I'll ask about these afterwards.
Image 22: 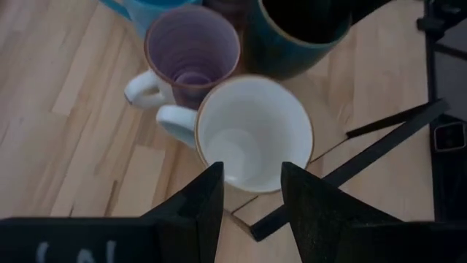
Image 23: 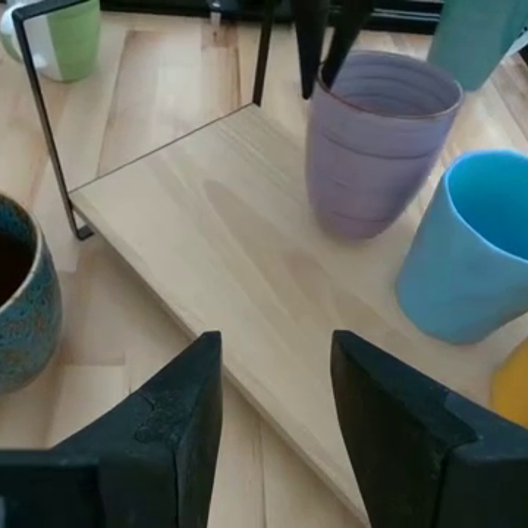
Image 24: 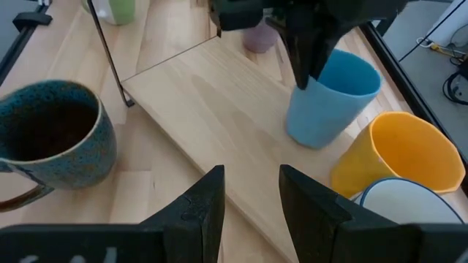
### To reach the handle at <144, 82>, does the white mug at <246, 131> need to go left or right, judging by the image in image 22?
left

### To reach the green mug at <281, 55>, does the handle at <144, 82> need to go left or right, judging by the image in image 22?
right

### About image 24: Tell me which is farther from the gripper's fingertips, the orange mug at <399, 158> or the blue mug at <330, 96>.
orange mug

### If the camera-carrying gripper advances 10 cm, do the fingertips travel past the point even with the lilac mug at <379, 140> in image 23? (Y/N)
N

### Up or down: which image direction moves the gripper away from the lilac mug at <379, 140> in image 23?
down

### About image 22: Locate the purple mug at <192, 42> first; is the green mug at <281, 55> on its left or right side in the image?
right

